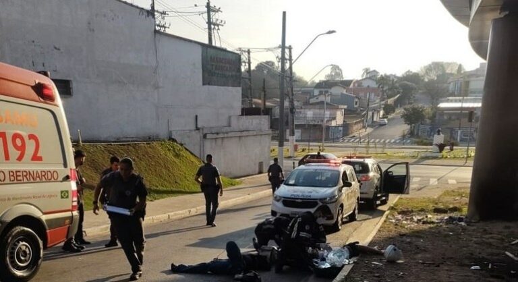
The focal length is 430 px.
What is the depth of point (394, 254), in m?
7.031
